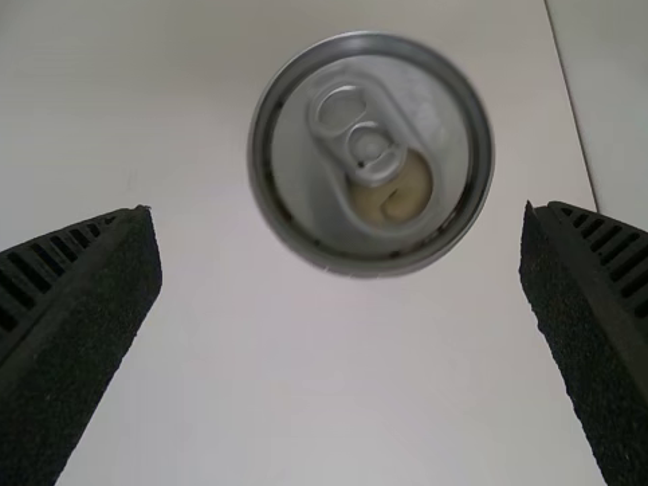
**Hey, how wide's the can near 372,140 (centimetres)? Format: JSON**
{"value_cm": 11.9}

